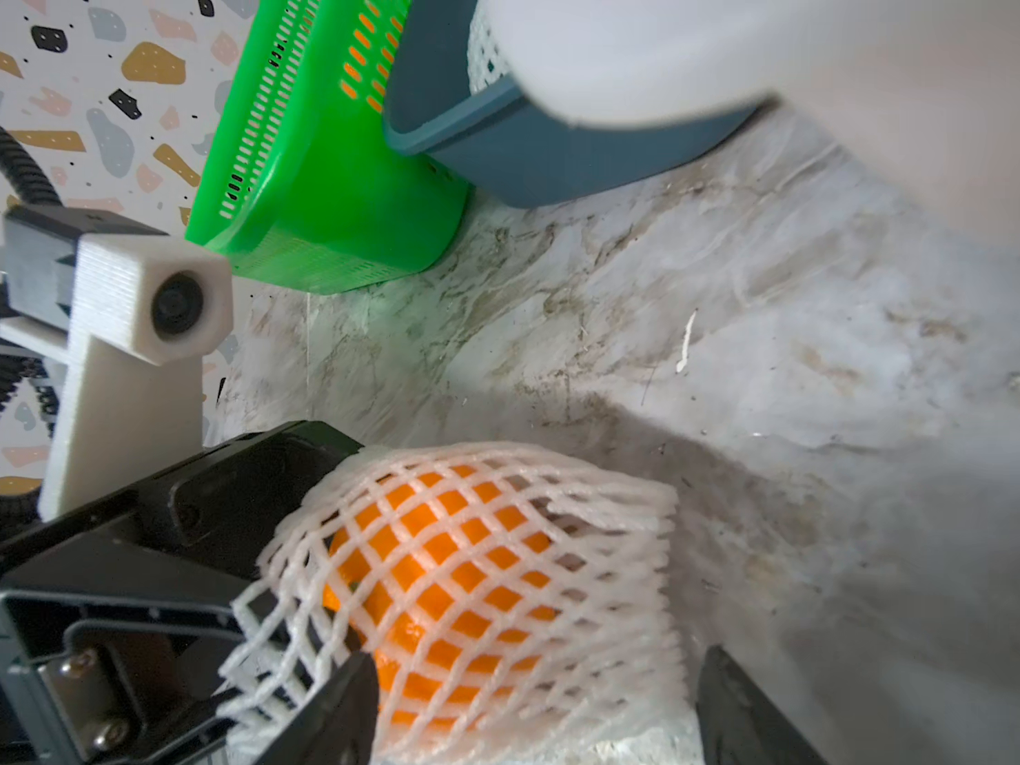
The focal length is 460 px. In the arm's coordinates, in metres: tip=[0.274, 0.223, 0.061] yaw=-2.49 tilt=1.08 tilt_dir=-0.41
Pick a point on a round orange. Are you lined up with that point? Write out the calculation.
Round orange: at (458, 573)
Where the gripper would land if lowered straight down: (597, 670)
Gap right in the picture ≈ -0.017 m
Gap up in the picture ≈ 0.019 m
Picture right, in the arm's axes = (cos(yaw), sin(yaw)) = (cos(-2.49), sin(-2.49)) = (-0.795, -0.606)
Picture up, in the arm's axes = (-sin(yaw), cos(yaw)) = (0.606, -0.795)
Move = gap right · picture right + gap up · picture up = -0.017 · (-0.795, -0.606) + 0.019 · (0.606, -0.795) = (0.025, -0.005) m
Goal = tip + move = (0.274, 0.223) + (0.025, -0.005) = (0.299, 0.218) m
Length of the move = √(0.025² + (-0.005)²) = 0.025 m
Lined up (within 0.02 m)? 0.025 ≥ 0.02, so no
